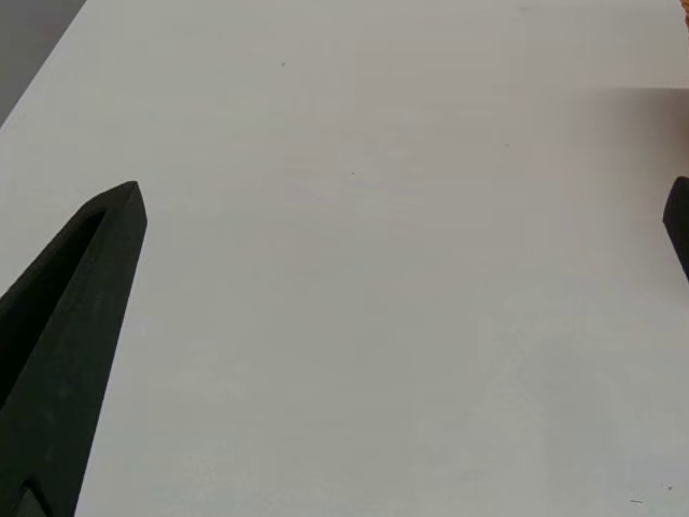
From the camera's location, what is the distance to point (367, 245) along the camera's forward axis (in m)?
0.386

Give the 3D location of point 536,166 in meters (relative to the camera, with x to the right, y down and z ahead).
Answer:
(0.122, -0.058, 0.435)

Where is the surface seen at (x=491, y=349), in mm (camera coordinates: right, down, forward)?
(72, 44, 340)

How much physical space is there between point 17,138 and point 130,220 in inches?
15.24

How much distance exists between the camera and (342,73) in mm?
502

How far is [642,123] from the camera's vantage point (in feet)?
1.540

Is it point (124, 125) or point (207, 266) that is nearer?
point (207, 266)

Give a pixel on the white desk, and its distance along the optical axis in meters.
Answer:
[355,266], 0.376 meters

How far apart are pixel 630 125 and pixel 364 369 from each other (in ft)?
0.894

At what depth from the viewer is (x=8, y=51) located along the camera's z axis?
76.9cm

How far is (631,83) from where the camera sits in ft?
1.642

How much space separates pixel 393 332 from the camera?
1.134 ft

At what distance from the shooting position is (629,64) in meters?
0.519

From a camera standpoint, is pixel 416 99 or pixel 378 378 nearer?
pixel 378 378

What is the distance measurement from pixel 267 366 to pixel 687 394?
0.198 metres

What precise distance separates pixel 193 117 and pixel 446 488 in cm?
29.4

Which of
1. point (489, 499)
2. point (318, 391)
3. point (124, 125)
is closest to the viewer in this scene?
point (489, 499)

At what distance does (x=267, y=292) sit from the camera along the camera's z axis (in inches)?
14.26
